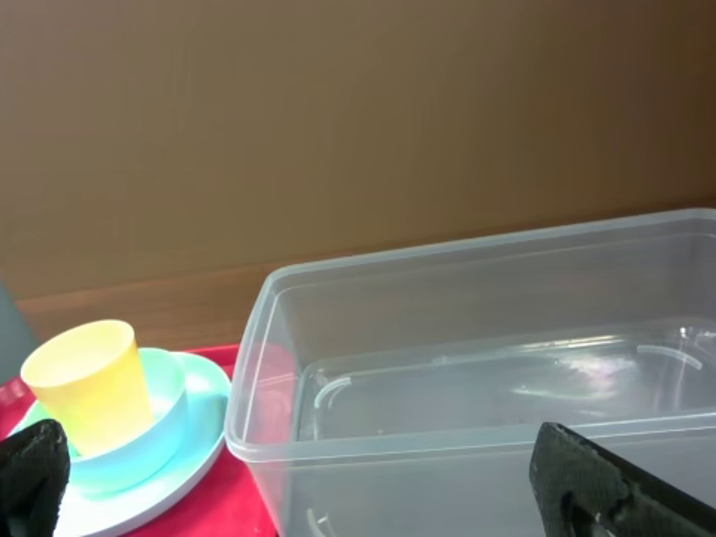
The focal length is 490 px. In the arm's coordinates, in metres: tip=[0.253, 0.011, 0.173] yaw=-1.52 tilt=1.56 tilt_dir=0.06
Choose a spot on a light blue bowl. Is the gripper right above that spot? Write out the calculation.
Light blue bowl: at (169, 410)
Where the gripper would land: below the image
Offset right in the image ≈ -0.115 m
Offset up in the image ≈ 0.179 m
Image right, in the arm's axes = (cos(yaw), sin(yaw)) = (cos(-1.52), sin(-1.52)) = (0.051, -0.999)
Image up, in the arm's axes = (-sin(yaw), cos(yaw)) = (0.999, 0.051)
Move = offset right × image right + offset up × image up = -0.115 × (0.051, -0.999) + 0.179 × (0.999, 0.051) = (0.173, 0.124) m
New position = tip + move = (0.253, 0.011) + (0.173, 0.124) = (0.426, 0.135) m
Distance to move = √(0.173² + 0.124²) = 0.213 m
Lined up (within 0.02 m)? 0.213 ≥ 0.02, so no
